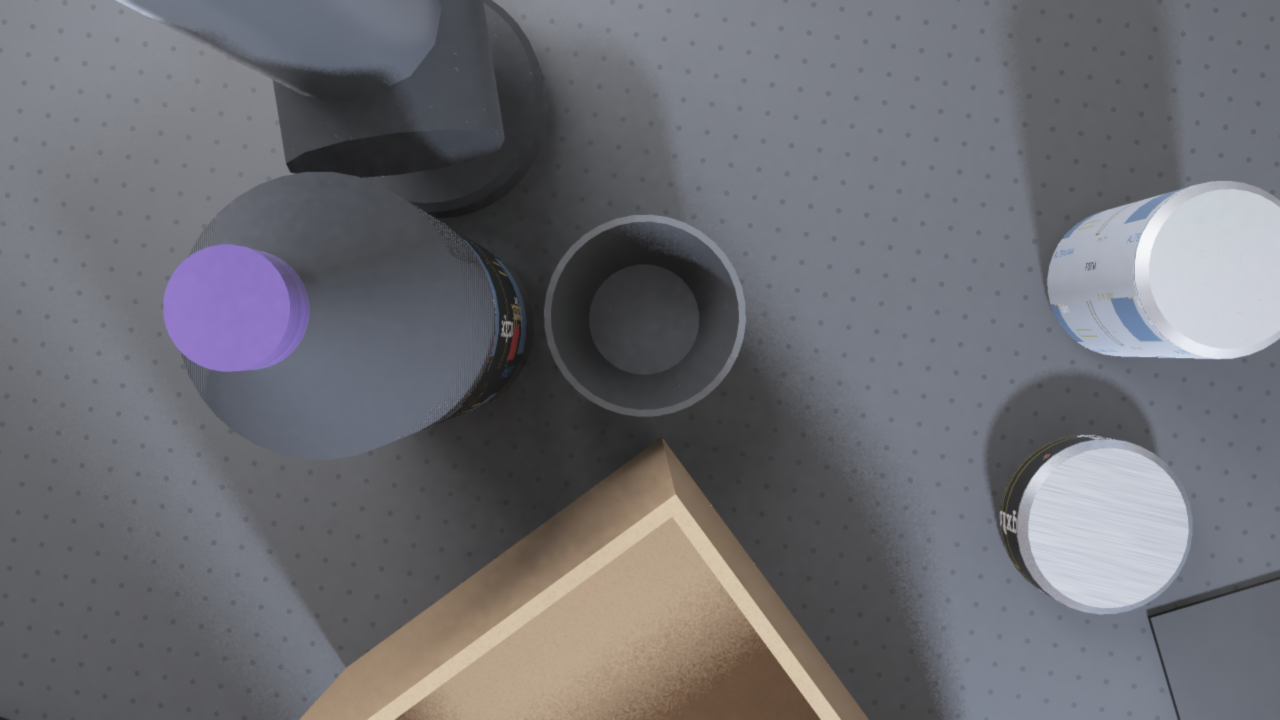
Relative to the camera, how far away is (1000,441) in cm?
58.1

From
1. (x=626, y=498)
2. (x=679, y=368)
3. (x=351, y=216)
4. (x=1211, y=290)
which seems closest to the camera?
(x=351, y=216)

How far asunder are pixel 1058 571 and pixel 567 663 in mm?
246

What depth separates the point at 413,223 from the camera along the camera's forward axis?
34.1cm

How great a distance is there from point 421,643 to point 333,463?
0.15 meters

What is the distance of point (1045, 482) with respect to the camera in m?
0.55

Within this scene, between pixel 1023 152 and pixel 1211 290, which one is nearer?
pixel 1211 290

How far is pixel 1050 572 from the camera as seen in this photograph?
0.55 metres

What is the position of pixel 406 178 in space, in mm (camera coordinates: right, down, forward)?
(-111, -87, 544)

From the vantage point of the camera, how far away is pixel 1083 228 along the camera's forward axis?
55.4cm

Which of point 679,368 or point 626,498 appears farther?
point 679,368

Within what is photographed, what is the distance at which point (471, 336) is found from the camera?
0.37m

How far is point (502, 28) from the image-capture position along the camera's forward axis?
543 mm

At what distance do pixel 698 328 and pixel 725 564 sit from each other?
229 millimetres

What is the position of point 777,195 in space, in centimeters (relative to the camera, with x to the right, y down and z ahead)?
(7.0, -8.4, 57.9)

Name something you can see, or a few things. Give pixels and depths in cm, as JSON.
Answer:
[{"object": "cup", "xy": [644, 315], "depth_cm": 57.6}, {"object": "can", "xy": [1096, 523], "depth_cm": 54.7}]

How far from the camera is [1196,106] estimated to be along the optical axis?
0.58 m

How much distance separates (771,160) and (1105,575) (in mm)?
260
